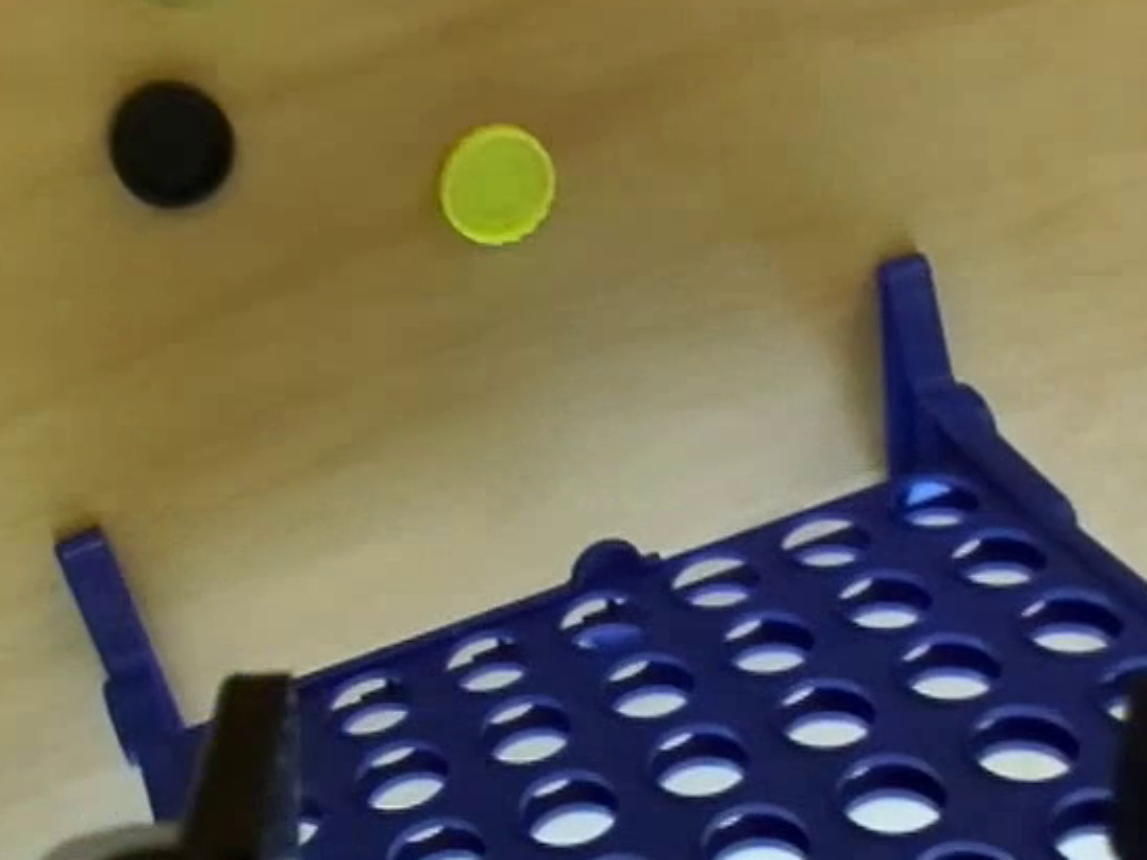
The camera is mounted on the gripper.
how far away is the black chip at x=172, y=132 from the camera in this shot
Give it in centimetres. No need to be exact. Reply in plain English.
The black chip at x=172, y=132 appears at a camera distance of 39 centimetres.
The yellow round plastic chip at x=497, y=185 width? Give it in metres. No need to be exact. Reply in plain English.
To grasp the yellow round plastic chip at x=497, y=185, the gripper must open about 0.03 metres.
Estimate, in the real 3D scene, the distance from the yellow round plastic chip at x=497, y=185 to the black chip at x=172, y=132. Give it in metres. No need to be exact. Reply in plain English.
The segment joining the yellow round plastic chip at x=497, y=185 and the black chip at x=172, y=132 has a length of 0.09 metres.
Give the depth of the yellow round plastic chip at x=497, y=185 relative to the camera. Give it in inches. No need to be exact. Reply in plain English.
The camera sees the yellow round plastic chip at x=497, y=185 at a depth of 17 inches.
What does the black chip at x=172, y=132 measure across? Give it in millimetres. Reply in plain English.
The black chip at x=172, y=132 has a width of 31 millimetres.
